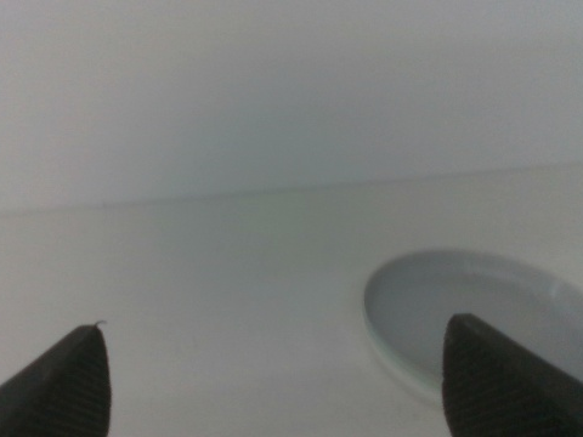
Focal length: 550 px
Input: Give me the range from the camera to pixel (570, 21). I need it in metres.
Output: 0.67 metres
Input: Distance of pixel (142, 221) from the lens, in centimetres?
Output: 60 centimetres
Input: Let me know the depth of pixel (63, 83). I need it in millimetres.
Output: 547 millimetres
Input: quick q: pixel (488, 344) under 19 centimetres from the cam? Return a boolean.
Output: true
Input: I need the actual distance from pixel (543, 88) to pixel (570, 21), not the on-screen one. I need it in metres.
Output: 0.08 metres
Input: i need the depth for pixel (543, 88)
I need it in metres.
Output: 0.70 metres
